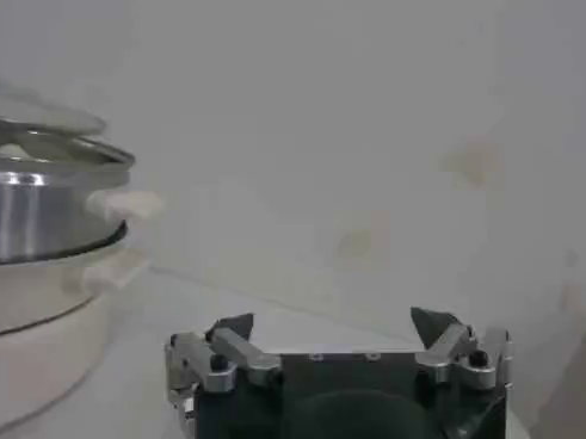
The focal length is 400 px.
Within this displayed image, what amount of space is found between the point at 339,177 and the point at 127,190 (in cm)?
36.4

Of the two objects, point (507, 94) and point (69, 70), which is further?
point (69, 70)

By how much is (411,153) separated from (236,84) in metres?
0.303

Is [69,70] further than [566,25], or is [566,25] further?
[69,70]

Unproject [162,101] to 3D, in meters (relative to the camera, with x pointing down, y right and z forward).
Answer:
(-0.195, -0.215, 0.674)

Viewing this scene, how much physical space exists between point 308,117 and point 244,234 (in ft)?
0.731

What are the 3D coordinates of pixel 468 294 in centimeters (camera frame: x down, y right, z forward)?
(12.7, 29.9, 65.2)

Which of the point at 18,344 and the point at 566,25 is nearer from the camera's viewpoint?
the point at 18,344

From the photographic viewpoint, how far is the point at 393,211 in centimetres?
64.5

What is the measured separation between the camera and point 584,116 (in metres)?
0.584

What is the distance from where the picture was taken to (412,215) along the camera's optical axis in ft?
2.105

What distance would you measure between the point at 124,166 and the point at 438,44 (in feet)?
1.612

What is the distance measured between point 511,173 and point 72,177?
1.968ft

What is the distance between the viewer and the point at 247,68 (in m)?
0.643

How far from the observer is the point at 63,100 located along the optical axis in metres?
0.696

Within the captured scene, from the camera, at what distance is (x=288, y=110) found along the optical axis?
0.644m

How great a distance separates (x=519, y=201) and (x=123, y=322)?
0.621m

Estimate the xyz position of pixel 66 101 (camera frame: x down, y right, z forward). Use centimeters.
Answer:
(-19.9, -38.4, 69.6)

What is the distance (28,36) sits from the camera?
689 mm

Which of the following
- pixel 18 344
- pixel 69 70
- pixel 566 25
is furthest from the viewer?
pixel 69 70

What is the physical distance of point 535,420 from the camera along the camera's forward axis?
2.234ft

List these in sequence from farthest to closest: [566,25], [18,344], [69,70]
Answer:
1. [69,70]
2. [566,25]
3. [18,344]

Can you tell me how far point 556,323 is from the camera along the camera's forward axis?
0.642 m
